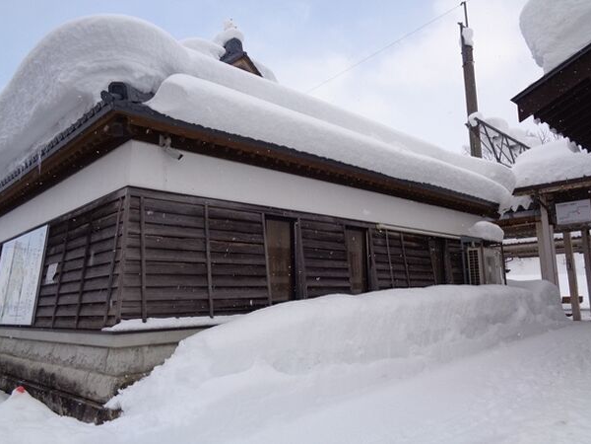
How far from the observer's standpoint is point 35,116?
6.70 meters

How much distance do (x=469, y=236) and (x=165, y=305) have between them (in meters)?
8.38

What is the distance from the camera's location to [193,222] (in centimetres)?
601

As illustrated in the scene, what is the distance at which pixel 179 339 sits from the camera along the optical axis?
5506 mm

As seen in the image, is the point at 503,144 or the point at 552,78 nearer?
the point at 552,78

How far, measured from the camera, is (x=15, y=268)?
28.0 ft

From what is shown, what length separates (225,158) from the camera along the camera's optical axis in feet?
21.3

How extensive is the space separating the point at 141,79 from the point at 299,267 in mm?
3770

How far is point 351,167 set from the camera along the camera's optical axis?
7643 millimetres

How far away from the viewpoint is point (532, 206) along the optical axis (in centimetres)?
1273

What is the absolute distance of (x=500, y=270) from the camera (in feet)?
39.5

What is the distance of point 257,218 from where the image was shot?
22.1 feet

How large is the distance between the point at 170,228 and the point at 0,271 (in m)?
5.95

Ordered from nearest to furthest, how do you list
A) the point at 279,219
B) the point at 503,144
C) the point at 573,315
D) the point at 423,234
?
the point at 279,219 → the point at 423,234 → the point at 573,315 → the point at 503,144

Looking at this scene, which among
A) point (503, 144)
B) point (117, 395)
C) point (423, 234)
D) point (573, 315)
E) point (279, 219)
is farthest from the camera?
point (503, 144)

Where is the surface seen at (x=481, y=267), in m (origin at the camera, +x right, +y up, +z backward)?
(4.81, -1.19, -10.84)

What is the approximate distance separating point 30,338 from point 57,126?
374 centimetres

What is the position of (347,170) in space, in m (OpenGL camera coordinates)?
(0.94, 0.94, -7.63)

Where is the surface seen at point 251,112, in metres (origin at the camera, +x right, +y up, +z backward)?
(-0.65, 1.61, -6.22)

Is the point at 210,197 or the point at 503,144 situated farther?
the point at 503,144

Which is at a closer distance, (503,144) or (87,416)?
(87,416)

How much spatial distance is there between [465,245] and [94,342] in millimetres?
9085

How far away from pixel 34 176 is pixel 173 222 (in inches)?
132
